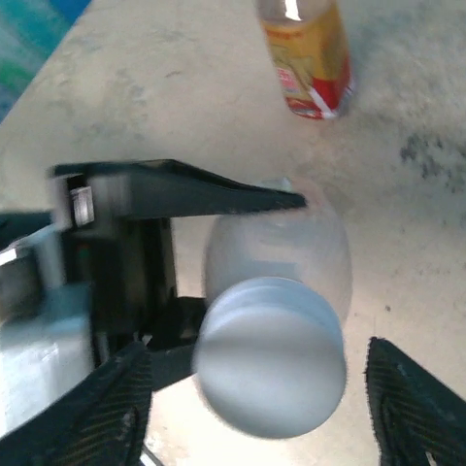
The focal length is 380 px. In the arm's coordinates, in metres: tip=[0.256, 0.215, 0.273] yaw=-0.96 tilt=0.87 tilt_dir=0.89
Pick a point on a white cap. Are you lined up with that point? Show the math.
White cap: at (272, 367)
Spot straight below the gripper: (259, 360)
Gap right in the image ≈ 0.003 m
Gap up in the image ≈ -0.001 m
Image right, in the arm's axes = (cos(yaw), sin(yaw)) = (cos(-0.96), sin(-0.96)) = (0.574, -0.819)
Image up, in the arm's axes = (-sin(yaw), cos(yaw)) = (0.819, 0.574)
Move = gap right * image right + gap up * image up = 0.003 * (0.574, -0.819) + (-0.001) * (0.819, 0.574) = (0.001, -0.003) m
Target = tip + move = (0.256, 0.215) + (0.001, -0.003) = (0.257, 0.212) m
Length of the move = sqrt(0.001^2 + (-0.003)^2) = 0.003 m
Lined up (within 0.02 m)? 0.003 < 0.02, so yes
